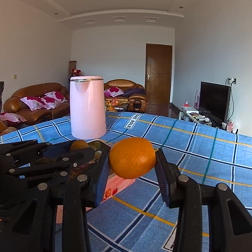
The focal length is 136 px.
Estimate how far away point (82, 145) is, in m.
0.166
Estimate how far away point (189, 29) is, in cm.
258.1
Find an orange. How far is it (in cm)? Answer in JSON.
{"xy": [132, 158], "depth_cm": 9.8}
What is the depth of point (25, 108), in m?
1.847
